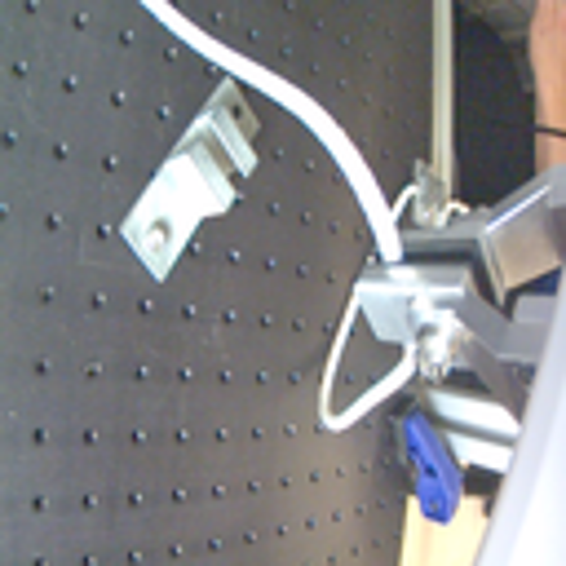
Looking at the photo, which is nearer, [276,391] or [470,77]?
[276,391]

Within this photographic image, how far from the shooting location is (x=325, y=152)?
0.965ft

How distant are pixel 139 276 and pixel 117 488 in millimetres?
80

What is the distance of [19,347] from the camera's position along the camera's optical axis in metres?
0.185

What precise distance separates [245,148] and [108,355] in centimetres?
10.0

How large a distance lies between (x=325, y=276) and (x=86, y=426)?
161mm

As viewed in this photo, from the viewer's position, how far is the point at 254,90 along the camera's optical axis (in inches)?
10.20

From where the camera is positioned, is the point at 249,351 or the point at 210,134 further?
the point at 249,351

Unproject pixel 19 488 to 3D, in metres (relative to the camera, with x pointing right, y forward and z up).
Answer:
(-0.118, 0.184, -0.071)

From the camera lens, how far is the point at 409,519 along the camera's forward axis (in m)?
0.361

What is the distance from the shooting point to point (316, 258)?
29.1cm

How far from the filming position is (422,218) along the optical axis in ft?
1.173

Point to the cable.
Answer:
(311, 121)

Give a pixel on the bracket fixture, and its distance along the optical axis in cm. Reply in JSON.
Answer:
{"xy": [187, 174], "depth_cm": 21.6}

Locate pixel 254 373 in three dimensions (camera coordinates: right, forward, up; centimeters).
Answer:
(-1.4, 26.3, -3.9)

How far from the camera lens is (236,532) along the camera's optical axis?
25.8 cm

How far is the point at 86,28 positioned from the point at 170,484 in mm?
178

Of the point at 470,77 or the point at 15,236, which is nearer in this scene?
the point at 15,236

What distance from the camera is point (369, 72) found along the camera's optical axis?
1.054ft
